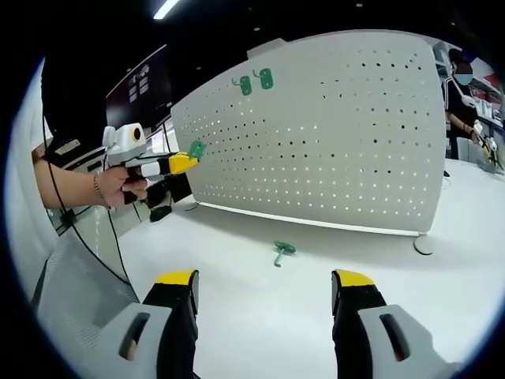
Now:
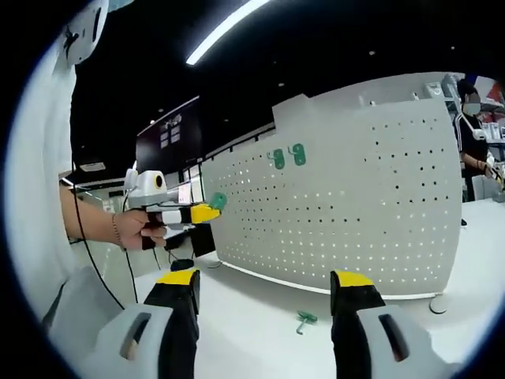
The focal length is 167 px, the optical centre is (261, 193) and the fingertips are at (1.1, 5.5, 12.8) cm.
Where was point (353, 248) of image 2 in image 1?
[328, 185]
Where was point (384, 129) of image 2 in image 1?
[360, 60]
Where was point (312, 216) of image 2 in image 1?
[283, 151]
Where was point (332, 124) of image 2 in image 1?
[301, 50]
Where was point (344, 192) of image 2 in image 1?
[317, 126]
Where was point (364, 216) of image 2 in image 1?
[339, 152]
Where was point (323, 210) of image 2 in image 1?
[294, 144]
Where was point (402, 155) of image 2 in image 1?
[380, 94]
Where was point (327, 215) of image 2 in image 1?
[300, 150]
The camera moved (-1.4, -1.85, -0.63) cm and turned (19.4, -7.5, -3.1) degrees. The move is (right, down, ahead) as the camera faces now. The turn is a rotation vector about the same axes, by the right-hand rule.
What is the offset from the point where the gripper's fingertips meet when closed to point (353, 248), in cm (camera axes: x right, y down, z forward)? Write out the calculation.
Match in image 1: (328, 185)
Lens distortion: too large to triangulate
Depth ≈ 27.6 cm
Right of the camera ≈ 17.6 cm
Down from the camera ≈ 10.5 cm
From the fingertips = (right, down, depth) - fingertips = (17.6, 10.5, 27.6) - (1.1, 5.5, 12.8) = (16.5, 5.0, 14.8) cm
Between the fingers? no
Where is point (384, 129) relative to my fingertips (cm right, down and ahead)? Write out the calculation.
Match in image 1: (360, 60)
Lens distortion: too large to triangulate
Depth ≈ 21.1 cm
Right of the camera ≈ 20.8 cm
Down from the camera ≈ -11.0 cm
From the fingertips = (right, down, depth) - fingertips = (20.8, -11.0, 21.1) - (1.1, 5.5, 12.8) = (19.7, -16.5, 8.3) cm
Between the fingers? no
